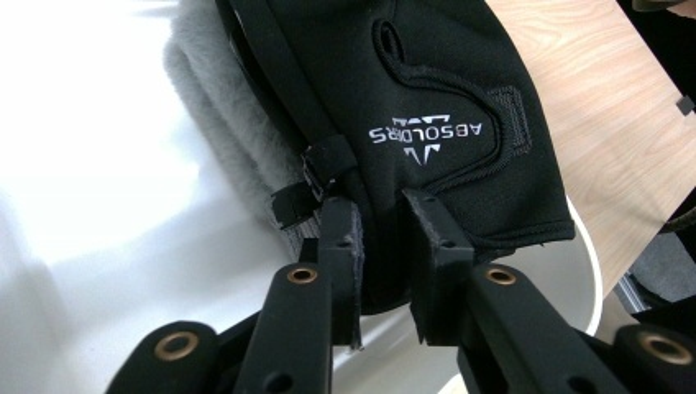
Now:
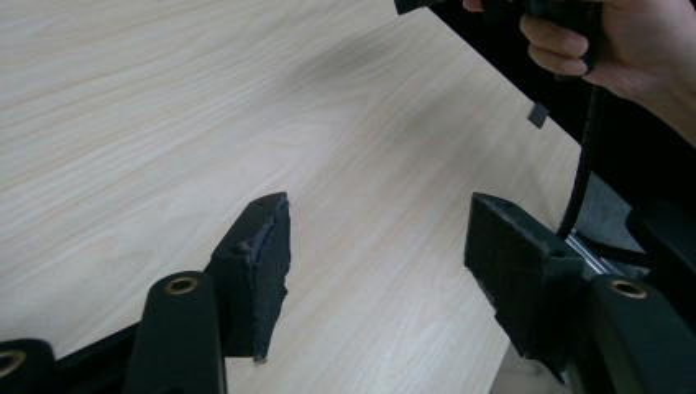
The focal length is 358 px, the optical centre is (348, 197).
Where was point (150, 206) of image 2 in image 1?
hidden
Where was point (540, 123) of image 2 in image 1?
[686, 112]
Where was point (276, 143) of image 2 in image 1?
hidden
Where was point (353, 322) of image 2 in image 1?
hidden
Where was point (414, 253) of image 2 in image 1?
[585, 154]
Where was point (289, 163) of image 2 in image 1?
hidden
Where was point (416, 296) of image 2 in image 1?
[584, 182]
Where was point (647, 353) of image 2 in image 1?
on the gripper
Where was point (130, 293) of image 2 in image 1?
hidden
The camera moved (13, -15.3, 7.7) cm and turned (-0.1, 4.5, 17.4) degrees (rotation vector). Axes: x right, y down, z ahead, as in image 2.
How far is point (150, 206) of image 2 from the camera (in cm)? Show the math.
Match in image 1: hidden, so can't triangulate
Estimated depth ≈ 23.4 cm
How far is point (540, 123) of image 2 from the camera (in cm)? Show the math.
Match in image 1: (686, 112)
Lens distortion: small
With the camera's turn undone = (686, 112) rotated by (0.1, -4.5, -17.4) degrees = (600, 30)
Parallax in y = 30 - 123 = -93 px
Pixels from centre = 30 - 197 = -167 px
Depth = (focal length · move down - pixels from centre · move ahead) / parallax = (358 · (-15.3) - (-167) · 7.7) / (-93) = (-5477.4 - (-1285.9)) / (-93) = -4191.5 / (-93) = 45.1 cm
